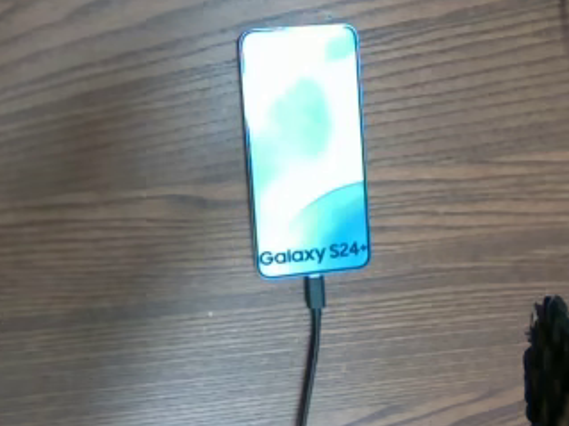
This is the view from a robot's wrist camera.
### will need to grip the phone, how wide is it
It's about 0.075 m across.

